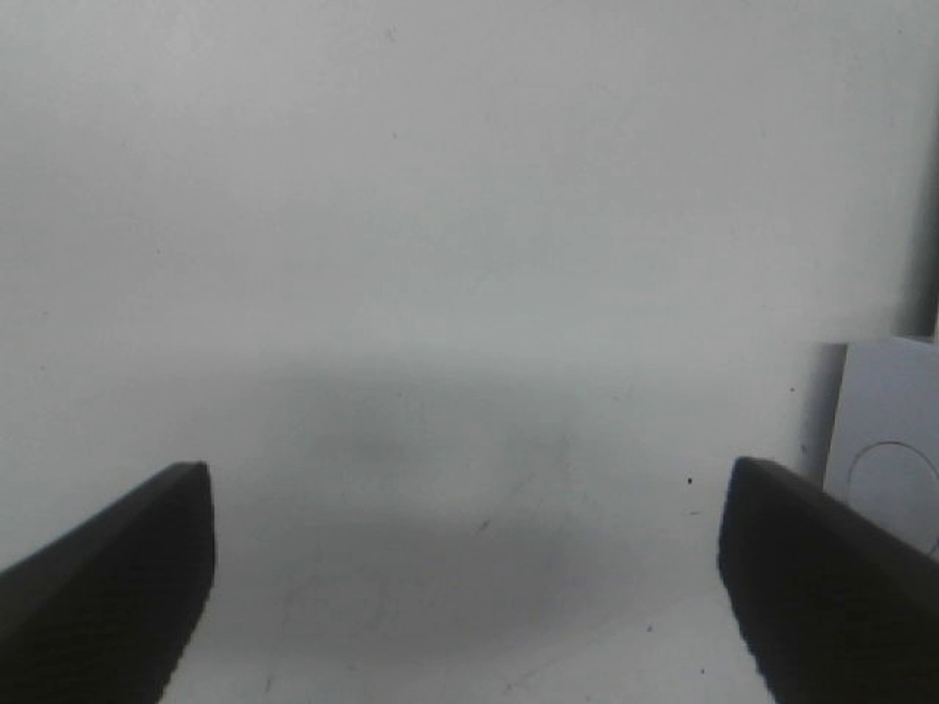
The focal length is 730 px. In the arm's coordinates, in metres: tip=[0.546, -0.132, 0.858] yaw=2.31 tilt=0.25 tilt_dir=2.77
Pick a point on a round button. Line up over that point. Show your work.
Round button: at (891, 480)
Going straight down, the gripper lands at: (381, 340)
Offset right in the picture ≈ 0.151 m
Offset up in the picture ≈ -0.042 m
Picture right, in the arm's axes = (cos(yaw), sin(yaw)) = (cos(2.31), sin(2.31)) = (-0.674, 0.739)
Picture up, in the arm's axes = (-sin(yaw), cos(yaw)) = (-0.739, -0.674)
Move = offset right · picture right + offset up · picture up = 0.151 · (-0.674, 0.739) + (-0.042) · (-0.739, -0.674) = (-0.071, 0.140) m
New position = tip + move = (0.546, -0.132) + (-0.071, 0.140) = (0.475, 0.008) m
Length of the move = √((-0.071)² + 0.140²) = 0.157 m
Lined up before moving (within 0.02 m)? 0.157 ≥ 0.02, so no
